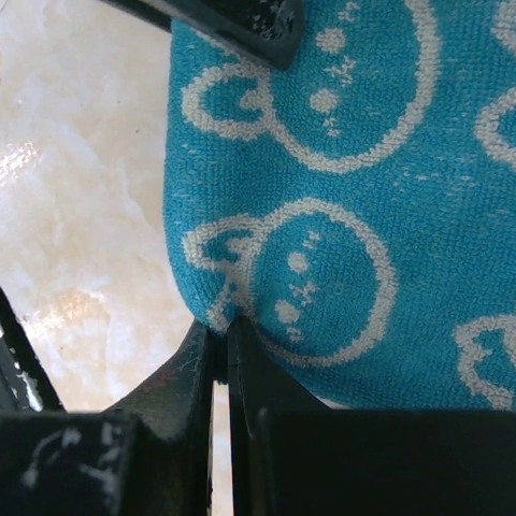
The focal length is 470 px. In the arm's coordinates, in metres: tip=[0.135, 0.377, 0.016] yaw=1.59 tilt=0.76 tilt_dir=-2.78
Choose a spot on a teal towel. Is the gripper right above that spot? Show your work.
Teal towel: pixel (472, 215)
Spot straight below the gripper: (227, 325)
Gap right in the image ≈ 0.067 m
Gap up in the image ≈ 0.038 m
Image right, in the arm's axes = (cos(yaw), sin(yaw)) = (cos(1.59), sin(1.59)) = (-0.019, 1.000)
Image up, in the arm's axes = (-sin(yaw), cos(yaw)) = (-1.000, -0.019)
Move = gap right × image right + gap up × image up = 0.067 × (-0.019, 1.000) + 0.038 × (-1.000, -0.019) = (-0.039, 0.066) m
New position = tip + move = (0.135, 0.377) + (-0.039, 0.066) = (0.096, 0.443) m
Distance to move = √((-0.039)² + 0.066²) = 0.077 m
Lined up (within 0.02 m)? 0.077 ≥ 0.02, so no
